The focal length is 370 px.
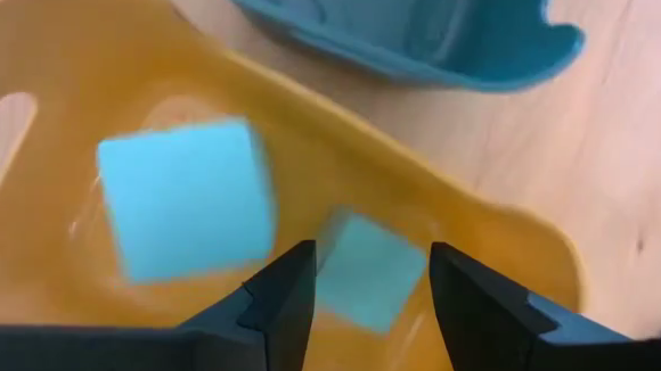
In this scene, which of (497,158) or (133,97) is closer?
(133,97)

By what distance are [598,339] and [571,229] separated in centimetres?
17.0

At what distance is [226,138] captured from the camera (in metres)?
0.100

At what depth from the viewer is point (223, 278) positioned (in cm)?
15.7

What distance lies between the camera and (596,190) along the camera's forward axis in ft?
0.643

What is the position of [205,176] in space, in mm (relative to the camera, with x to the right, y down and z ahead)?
(-34, -2, 101)

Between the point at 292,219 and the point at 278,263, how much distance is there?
0.074 meters

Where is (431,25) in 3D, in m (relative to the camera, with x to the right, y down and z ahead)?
(0.046, -0.072, 0.166)

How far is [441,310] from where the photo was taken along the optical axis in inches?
3.53

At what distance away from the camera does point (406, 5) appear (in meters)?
0.166

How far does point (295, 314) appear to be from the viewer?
7.7 centimetres

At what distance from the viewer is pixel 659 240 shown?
0.206 meters

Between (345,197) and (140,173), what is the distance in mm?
87

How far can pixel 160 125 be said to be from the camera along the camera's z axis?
15.3 cm

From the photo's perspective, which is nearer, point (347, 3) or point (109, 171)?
point (109, 171)

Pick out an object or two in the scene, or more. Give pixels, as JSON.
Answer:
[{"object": "yellow tray", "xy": [74, 89]}]

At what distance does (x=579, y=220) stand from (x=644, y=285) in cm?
6.2
